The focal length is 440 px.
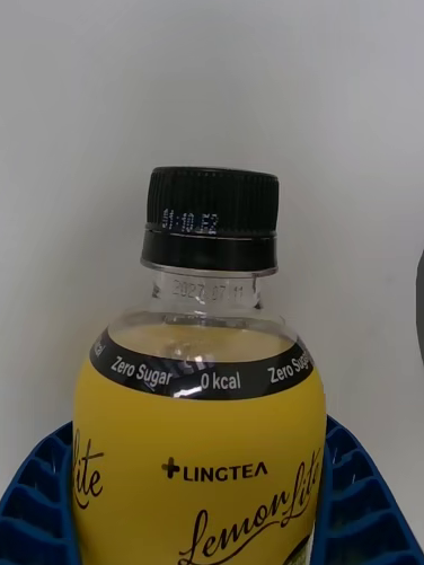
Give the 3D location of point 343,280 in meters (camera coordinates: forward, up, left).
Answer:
(0.167, 0.001, -0.049)

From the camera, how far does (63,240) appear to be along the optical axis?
12.9 cm

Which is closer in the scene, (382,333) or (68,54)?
(68,54)

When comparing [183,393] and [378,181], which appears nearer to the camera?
[183,393]

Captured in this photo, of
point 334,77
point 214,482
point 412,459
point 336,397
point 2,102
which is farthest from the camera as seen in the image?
point 412,459

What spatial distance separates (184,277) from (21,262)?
0.052m

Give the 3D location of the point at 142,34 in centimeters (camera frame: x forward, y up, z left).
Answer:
(12.7, 7.2, 2.0)

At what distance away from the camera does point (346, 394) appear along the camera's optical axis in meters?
0.177

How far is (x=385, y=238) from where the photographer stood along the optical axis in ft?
0.558

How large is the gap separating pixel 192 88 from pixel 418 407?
0.522ft

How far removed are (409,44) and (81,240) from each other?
133 millimetres

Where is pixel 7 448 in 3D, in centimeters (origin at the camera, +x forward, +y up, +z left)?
(13.4, -5.1, 6.4)

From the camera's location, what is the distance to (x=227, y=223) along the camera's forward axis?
10.4 centimetres

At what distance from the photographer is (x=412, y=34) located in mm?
158

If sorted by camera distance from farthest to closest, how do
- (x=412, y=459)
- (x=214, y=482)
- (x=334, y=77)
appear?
(x=412, y=459), (x=334, y=77), (x=214, y=482)

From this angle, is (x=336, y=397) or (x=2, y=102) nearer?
(x=2, y=102)

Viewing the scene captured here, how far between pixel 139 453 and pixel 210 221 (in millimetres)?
55

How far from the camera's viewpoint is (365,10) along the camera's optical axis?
15.0 centimetres

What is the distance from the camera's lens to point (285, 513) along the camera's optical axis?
0.344ft

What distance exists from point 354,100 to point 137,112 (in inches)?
3.02

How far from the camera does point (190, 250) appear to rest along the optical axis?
105mm

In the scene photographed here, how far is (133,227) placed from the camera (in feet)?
0.445
